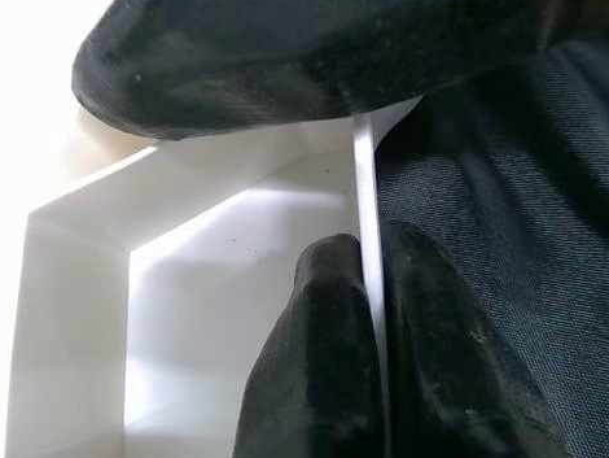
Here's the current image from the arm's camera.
sensor-to-spot at <137, 449> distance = 0.145 metres
dist the spot at <504, 356> to the spot at <255, 208> = 0.102 metres
distance camera to the spot at <232, 24> = 0.065 metres
camera range to the spot at <255, 208> = 0.155 metres
sensor-to-spot at <504, 356> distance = 0.062 metres
camera-nearest of the spot at <143, 385> and the spot at <493, 334> = the spot at <493, 334>
camera depth of the spot at <227, 96> = 0.073 metres
spatial distance the spot at <143, 385> to the spot at <493, 334> = 0.114 metres
